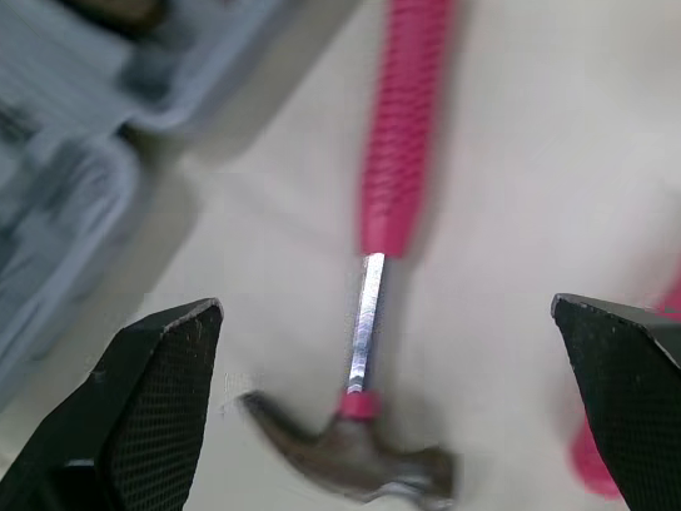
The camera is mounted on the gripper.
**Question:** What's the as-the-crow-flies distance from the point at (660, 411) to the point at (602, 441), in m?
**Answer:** 0.017 m

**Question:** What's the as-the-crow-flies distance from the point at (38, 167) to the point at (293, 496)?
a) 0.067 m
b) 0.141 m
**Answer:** b

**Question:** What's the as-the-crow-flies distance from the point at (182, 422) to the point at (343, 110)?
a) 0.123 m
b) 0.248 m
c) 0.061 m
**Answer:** a

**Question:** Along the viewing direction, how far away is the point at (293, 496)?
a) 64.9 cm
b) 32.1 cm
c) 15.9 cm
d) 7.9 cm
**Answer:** c

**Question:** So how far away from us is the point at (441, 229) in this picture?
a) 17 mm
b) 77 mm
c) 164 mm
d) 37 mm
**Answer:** c

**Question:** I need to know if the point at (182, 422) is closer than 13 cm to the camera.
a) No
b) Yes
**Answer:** b

